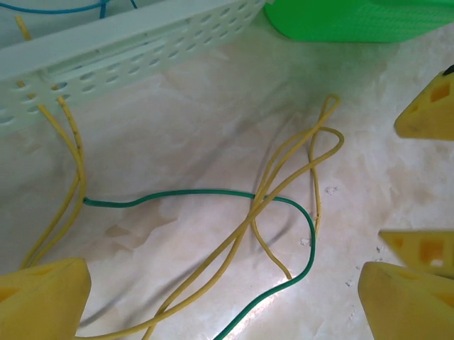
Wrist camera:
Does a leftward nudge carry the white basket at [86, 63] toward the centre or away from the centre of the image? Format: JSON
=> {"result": "away from the centre"}
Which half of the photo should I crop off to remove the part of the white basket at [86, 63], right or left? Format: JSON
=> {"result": "left"}
